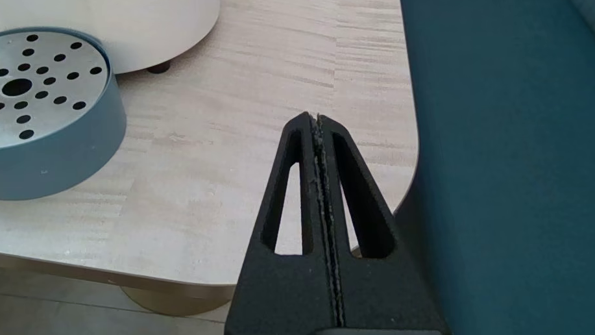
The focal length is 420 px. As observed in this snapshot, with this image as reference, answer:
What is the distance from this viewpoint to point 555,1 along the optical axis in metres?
1.081

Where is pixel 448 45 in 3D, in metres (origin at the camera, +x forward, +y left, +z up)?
(0.917, -0.324, 0.264)

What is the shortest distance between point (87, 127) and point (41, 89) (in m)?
0.044

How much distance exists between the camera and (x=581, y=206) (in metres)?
0.672

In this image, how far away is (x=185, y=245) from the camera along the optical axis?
25.1cm

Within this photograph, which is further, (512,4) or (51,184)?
(512,4)

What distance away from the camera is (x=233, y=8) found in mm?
429

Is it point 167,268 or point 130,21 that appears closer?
point 167,268

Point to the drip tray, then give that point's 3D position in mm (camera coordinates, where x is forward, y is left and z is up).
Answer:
(14, 120), at (243, 172, 28)

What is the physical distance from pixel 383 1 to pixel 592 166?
0.509 metres

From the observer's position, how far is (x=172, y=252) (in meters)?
0.246

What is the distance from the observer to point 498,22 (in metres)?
0.995

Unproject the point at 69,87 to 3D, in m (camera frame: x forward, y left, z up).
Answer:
(0.265, 0.150, 0.052)

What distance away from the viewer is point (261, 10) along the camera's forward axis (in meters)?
0.431

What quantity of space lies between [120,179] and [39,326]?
0.889m

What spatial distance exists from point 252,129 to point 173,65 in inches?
4.06

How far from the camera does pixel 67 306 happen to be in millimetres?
976

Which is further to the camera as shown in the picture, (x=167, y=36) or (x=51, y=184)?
(x=167, y=36)
